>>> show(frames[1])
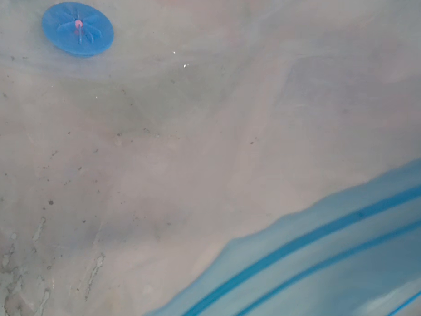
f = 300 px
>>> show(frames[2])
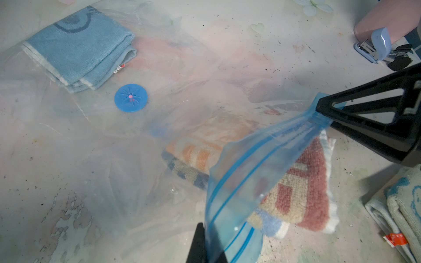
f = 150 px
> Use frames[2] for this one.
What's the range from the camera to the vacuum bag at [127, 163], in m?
about 0.227 meters
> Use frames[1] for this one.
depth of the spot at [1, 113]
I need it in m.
about 0.187 meters
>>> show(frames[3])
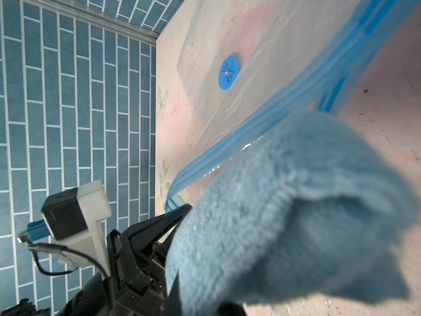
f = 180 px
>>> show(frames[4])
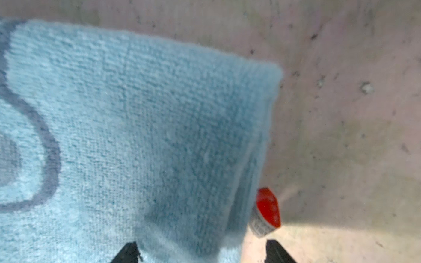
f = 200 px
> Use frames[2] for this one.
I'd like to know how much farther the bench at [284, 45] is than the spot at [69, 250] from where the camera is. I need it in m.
about 0.139 meters
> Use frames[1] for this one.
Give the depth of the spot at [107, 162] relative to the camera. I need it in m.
about 0.208 meters
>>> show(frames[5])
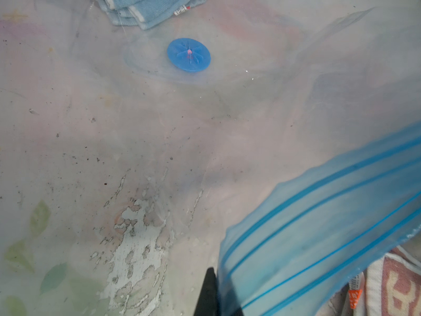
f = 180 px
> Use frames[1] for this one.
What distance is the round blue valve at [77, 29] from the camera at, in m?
about 0.234 meters
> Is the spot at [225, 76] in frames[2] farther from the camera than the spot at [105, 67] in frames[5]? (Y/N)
Y
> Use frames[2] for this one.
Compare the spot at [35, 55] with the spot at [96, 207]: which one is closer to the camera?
the spot at [96, 207]
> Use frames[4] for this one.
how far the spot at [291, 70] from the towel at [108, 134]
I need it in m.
about 0.079 meters
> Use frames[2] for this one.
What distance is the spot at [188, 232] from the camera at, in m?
about 0.209 meters
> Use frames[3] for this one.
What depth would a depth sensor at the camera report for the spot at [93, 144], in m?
about 0.590 meters
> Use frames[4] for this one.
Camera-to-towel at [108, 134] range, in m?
about 0.081 meters
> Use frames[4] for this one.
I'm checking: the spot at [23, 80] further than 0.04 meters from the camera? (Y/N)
Y
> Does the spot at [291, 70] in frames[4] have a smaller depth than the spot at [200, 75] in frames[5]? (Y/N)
Y
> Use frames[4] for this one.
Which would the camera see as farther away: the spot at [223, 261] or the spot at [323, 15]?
the spot at [223, 261]
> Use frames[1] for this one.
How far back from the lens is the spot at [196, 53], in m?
about 0.274 meters
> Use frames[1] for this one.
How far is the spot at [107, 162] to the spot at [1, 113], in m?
about 0.079 meters
